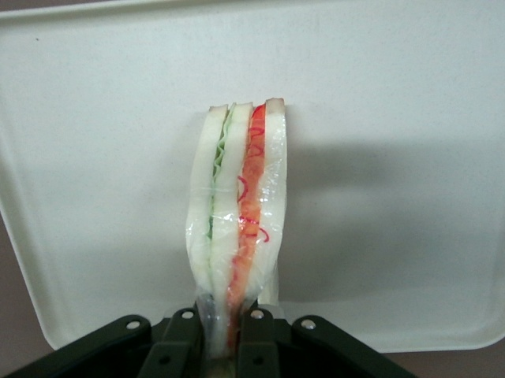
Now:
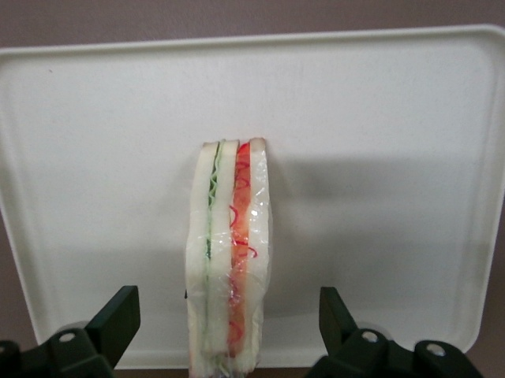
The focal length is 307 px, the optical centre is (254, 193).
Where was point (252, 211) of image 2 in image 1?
[265, 185]
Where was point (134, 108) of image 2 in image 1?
[132, 77]
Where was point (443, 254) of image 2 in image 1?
[480, 230]
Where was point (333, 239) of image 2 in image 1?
[356, 216]
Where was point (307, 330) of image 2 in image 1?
[329, 317]
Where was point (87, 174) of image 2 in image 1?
[84, 154]
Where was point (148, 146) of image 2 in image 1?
[149, 120]
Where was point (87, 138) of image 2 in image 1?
[83, 114]
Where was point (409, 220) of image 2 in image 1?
[442, 193]
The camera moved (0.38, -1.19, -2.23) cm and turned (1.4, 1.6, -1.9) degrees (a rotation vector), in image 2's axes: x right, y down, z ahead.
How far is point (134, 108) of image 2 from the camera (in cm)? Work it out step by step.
Same point in image 1: (132, 77)
Lens distortion: small
With the camera's turn undone = (132, 77) rotated by (-1.4, -1.6, 1.9) degrees = (127, 80)
Parallax in y = 80 - 108 = -28 px
Pixels from centre = 80 - 193 = -113 px
Depth = (focal length × move down - pixels from centre × move ahead) / parallax = (307 × (-1.19) - (-113) × (-2.23)) / (-28) = (-365.33 - 251.99) / (-28) = -617.32 / (-28) = 22.0 cm
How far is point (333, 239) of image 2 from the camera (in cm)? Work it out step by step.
Same point in image 1: (356, 216)
Lens distortion: small
With the camera's turn undone = (356, 216) rotated by (-1.4, -1.6, 1.9) degrees = (346, 227)
Parallax in x = 346 - 333 = 13 px
Pixels from centre = 346 - 254 = 92 px
Depth = (focal length × move right - pixels from centre × move ahead) / parallax = (307 × 0.38 - 92 × (-2.23)) / 13 = (116.66 - (-205.16)) / 13 = 321.82 / 13 = 24.8 cm
